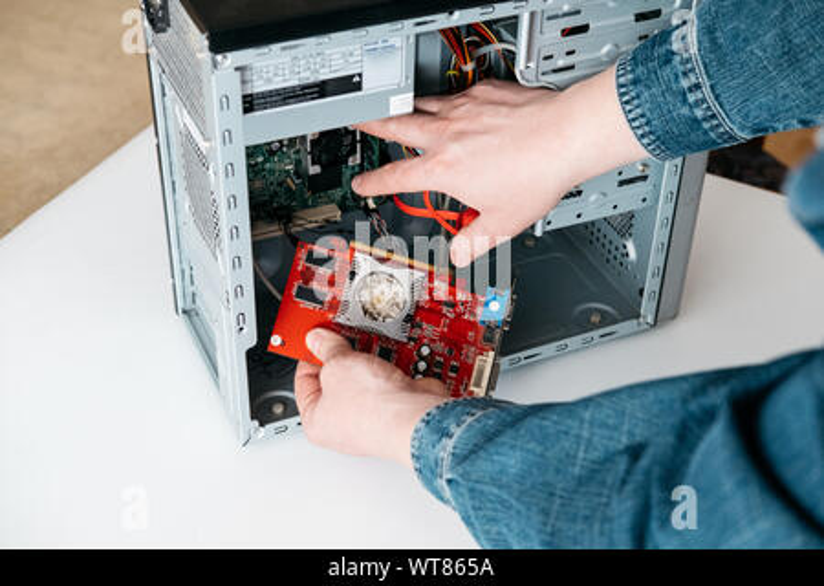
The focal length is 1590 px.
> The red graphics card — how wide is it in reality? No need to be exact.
0.1 m.
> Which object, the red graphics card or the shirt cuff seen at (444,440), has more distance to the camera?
The red graphics card.
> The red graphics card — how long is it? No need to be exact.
0.2 m.
